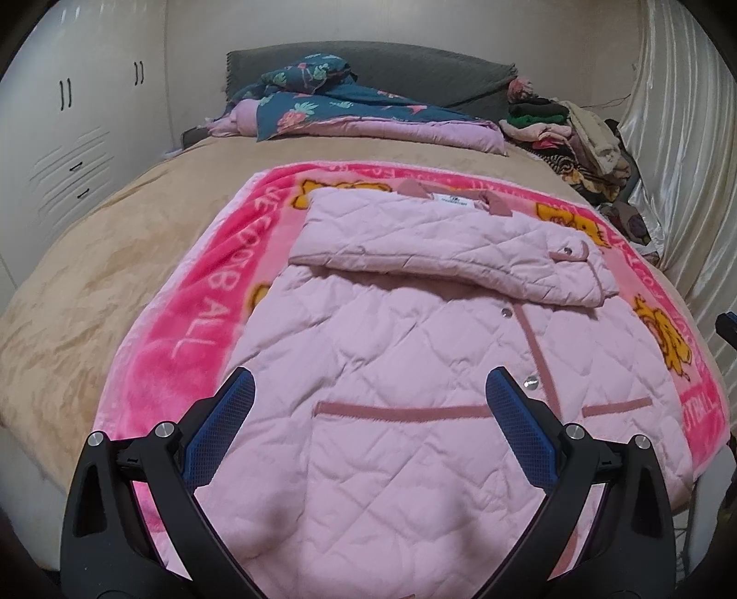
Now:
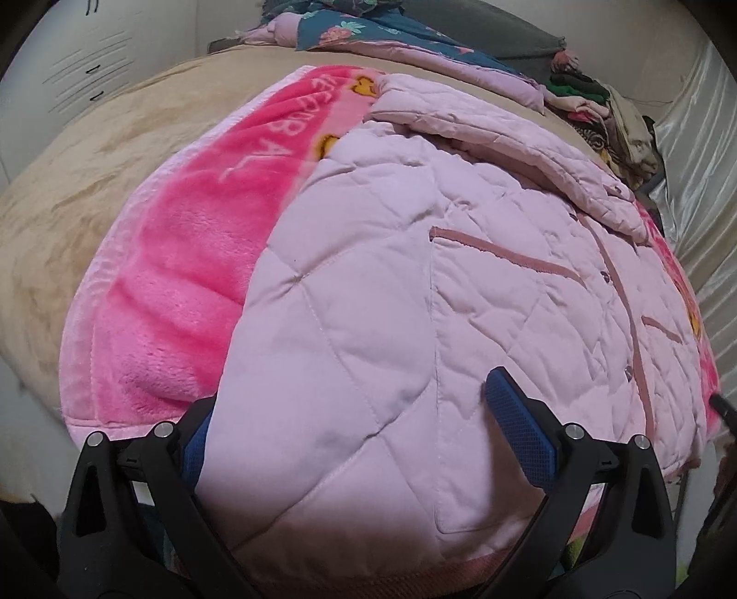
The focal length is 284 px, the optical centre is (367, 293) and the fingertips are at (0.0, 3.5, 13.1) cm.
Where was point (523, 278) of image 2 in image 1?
[399, 438]
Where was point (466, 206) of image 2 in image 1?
[362, 362]
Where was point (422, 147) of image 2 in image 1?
[332, 293]
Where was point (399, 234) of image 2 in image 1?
[282, 423]
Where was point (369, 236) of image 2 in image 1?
[255, 433]
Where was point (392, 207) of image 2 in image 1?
[280, 395]
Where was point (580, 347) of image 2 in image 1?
[455, 489]
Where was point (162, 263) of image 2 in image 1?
[144, 427]
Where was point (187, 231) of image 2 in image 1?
[157, 400]
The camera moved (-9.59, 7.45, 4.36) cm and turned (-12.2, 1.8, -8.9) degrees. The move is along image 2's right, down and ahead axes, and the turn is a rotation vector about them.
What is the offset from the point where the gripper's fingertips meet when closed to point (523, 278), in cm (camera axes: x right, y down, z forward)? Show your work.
Match in image 1: (399, 438)
Lens distortion: too large to triangulate
Depth by eye ≈ 16.2 cm
Right of the camera ≈ 10.0 cm
Down from the camera ≈ -1.0 cm
From the fingertips = (right, down, depth) - fingertips = (10.0, -1.0, 16.2) - (0.0, 3.5, 13.1) = (10.0, -4.5, 3.1) cm
Would closing now pinch that exact spot? no
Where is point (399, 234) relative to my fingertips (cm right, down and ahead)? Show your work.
Match in image 1: (282, 423)
Lens distortion: too large to triangulate
Depth by eye ≈ 15.6 cm
Right of the camera = (x - centre x) × depth / focal length = (399 - 367) × 15.6 / 284 = 1.8 cm
Down from the camera = (y - centre y) × depth / focal length = (234 - 293) × 15.6 / 284 = -3.2 cm
From the fingertips = (right, down, depth) - fingertips = (1.8, -3.2, 15.6) - (0.0, 3.5, 13.1) = (1.8, -6.7, 2.5) cm
Would closing now pinch that exact spot? no
